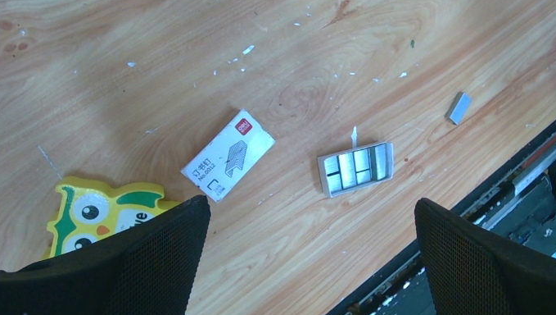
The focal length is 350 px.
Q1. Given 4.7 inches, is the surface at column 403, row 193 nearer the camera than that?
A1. nope

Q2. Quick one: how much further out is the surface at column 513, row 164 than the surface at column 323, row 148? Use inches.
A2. 3.0 inches

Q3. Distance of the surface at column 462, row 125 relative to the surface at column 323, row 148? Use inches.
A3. 5.5 inches

